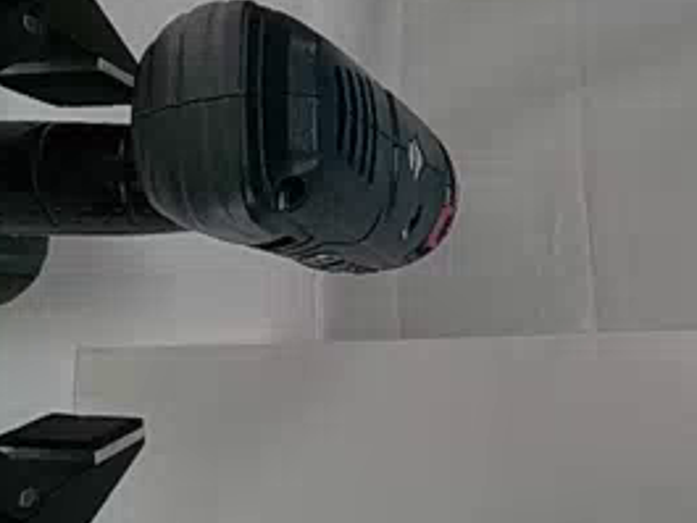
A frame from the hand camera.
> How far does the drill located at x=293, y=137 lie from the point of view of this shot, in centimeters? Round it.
10 centimeters
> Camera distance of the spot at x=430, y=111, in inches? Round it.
35 inches
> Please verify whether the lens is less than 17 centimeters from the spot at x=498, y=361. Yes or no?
no
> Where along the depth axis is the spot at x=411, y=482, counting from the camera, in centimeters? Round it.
25 centimeters
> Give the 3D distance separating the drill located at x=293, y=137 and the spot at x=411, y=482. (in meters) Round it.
0.19 meters
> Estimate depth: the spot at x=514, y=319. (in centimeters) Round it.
82 centimeters
